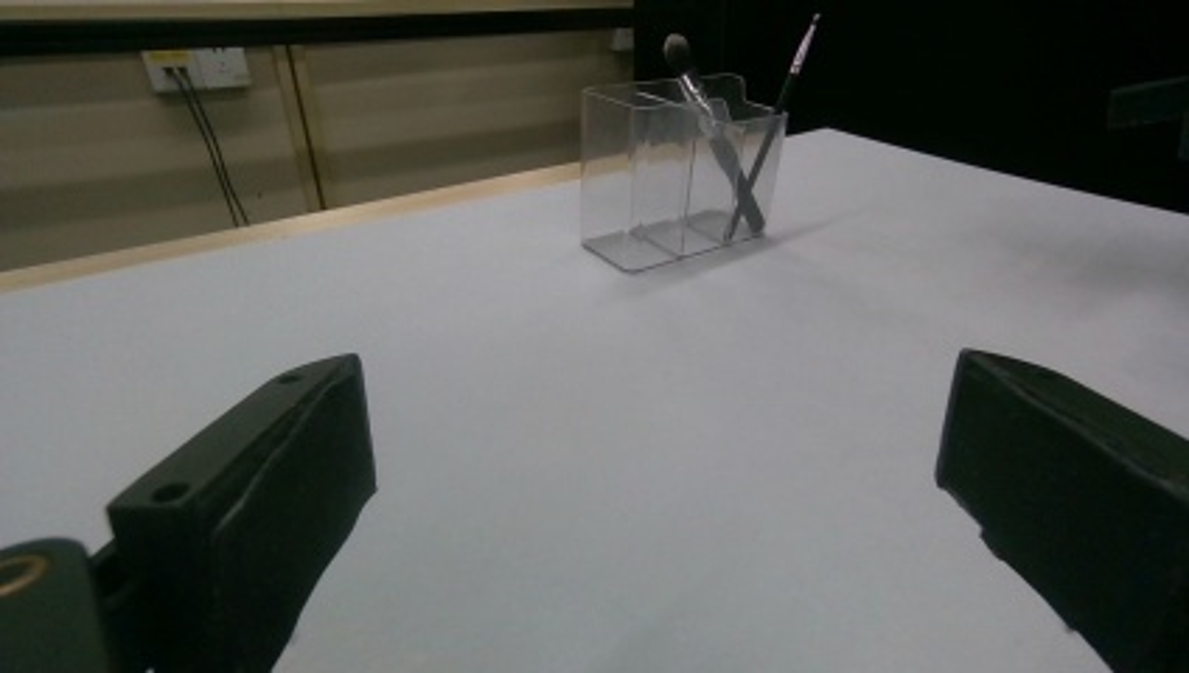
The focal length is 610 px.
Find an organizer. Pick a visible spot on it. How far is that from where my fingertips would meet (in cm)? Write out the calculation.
Where the fingertips would meet: pixel (647, 377), depth ≈ 11.4 cm
Organizer: pixel (674, 178), depth ≈ 36.0 cm
Forward = object depth - fingertip depth = 36.0 - 11.4 = 24.6 cm
Right of the fingertips ≈ 3.7 cm
Down from the fingertips ≈ -10.2 cm
Distance = sqrt(forward^2 + right^2 + down^2) = sqrt(24.6^2 + 3.7^2 + (-10.2)^2) = 26.9 cm
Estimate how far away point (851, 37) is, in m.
1.115
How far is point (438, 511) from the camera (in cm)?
21.7
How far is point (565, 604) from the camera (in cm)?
18.8
